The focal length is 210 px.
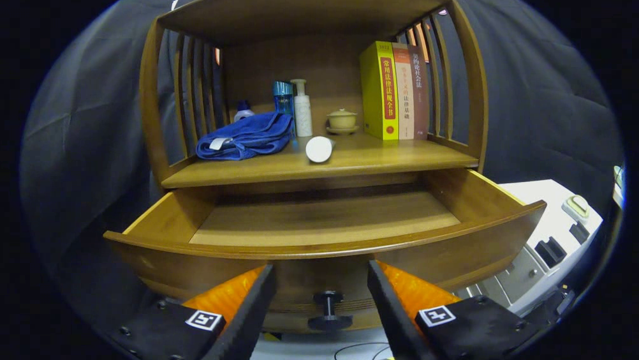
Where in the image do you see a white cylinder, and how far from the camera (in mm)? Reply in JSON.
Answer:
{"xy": [319, 149], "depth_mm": 298}

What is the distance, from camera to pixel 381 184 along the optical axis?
48.6 centimetres

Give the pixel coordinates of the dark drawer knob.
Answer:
[328,311]

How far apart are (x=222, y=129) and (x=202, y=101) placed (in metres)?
0.131

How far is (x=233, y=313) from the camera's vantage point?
0.075 m

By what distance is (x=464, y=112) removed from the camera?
0.807 meters

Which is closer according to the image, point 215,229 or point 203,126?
point 215,229

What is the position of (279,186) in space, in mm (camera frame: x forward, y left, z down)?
(478, 94, 16)

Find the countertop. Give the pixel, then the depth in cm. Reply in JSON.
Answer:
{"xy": [264, 171], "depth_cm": 29.5}

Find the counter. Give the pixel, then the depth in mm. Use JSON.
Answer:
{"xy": [354, 163], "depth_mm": 297}

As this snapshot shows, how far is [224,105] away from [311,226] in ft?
1.613

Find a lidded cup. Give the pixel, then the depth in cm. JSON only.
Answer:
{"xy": [342, 120], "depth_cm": 52.2}

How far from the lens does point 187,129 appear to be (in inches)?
15.01

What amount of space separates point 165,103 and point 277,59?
2.157ft

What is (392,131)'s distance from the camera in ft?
1.475

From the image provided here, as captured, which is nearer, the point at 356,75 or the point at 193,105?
the point at 193,105

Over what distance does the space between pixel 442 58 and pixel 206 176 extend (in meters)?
0.519

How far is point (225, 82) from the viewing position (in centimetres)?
54.0

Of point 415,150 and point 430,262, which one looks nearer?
point 430,262

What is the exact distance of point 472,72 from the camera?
23.0cm

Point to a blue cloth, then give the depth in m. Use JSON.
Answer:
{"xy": [245, 136], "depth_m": 0.376}

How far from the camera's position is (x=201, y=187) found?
399mm

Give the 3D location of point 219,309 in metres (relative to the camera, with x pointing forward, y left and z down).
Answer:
(0.076, 0.051, 0.074)
